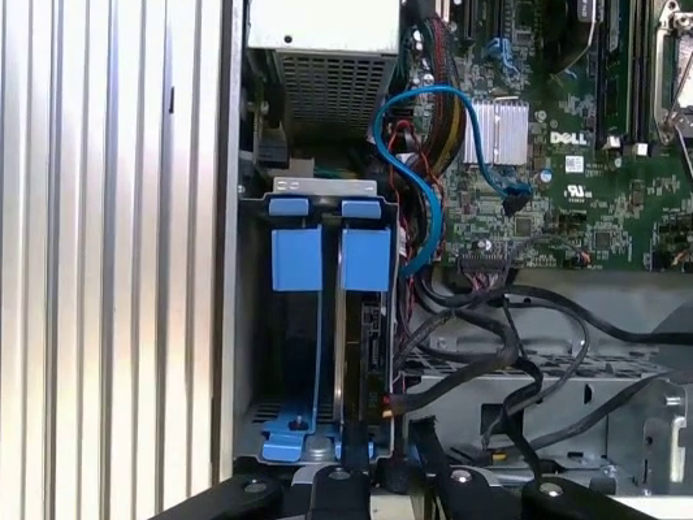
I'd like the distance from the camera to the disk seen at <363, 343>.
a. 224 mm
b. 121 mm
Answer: a
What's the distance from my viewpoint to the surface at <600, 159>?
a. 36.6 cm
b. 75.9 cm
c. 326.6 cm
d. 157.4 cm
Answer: a
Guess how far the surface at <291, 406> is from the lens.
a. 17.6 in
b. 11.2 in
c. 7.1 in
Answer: b
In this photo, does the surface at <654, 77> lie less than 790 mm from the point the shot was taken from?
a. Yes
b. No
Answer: a
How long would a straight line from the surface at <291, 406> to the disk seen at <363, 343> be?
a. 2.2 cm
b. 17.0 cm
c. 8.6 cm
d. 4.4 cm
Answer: c
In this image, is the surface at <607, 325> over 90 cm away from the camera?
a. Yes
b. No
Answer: b
